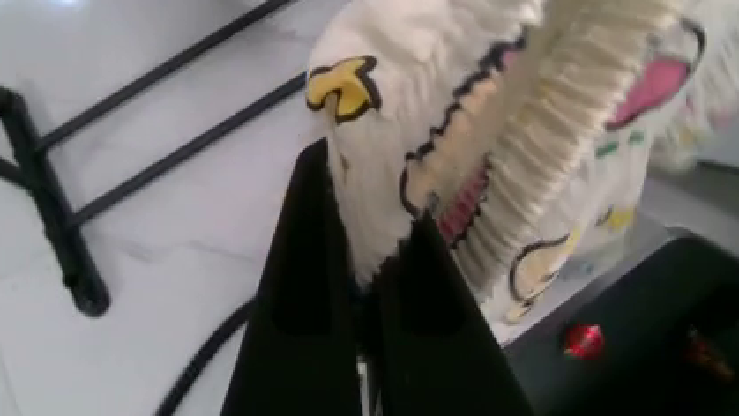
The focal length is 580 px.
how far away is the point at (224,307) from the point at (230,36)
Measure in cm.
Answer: 40.8 centimeters.
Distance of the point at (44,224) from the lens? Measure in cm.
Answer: 73.1 centimeters.
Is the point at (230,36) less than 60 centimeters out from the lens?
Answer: No.
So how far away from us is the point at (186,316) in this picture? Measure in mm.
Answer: 723 millimeters.
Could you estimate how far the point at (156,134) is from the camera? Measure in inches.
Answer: 31.4 inches.
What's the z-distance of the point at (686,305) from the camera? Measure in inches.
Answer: 19.1 inches.
